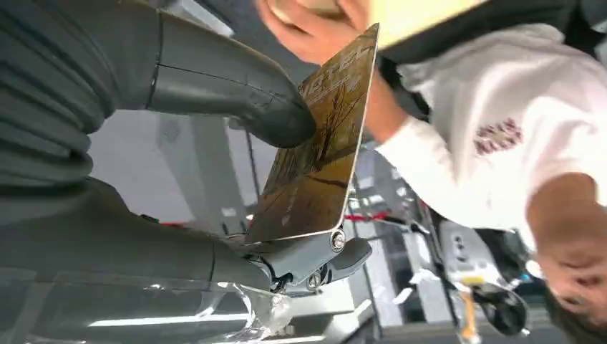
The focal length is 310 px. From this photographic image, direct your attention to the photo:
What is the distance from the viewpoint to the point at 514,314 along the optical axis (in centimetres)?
156.2

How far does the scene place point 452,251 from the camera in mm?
1632

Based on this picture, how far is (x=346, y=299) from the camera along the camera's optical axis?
5207 millimetres

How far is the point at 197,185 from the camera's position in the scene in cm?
107.8

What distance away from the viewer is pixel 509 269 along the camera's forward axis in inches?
58.86

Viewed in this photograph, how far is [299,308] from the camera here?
17.956 ft

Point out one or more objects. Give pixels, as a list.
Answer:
- card (318, 147)

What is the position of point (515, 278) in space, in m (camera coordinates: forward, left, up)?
(1.494, -1.032, -0.508)

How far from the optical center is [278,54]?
169.6cm

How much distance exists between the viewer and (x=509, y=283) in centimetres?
149.5
